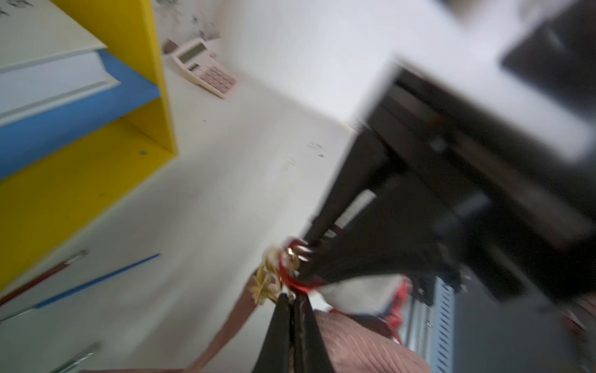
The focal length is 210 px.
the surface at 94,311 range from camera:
255 mm
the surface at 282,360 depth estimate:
61 mm
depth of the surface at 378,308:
124 mm
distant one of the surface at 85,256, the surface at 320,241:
The surface at 85,256
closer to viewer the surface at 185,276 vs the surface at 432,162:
The surface at 432,162
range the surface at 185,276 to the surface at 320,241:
283 mm
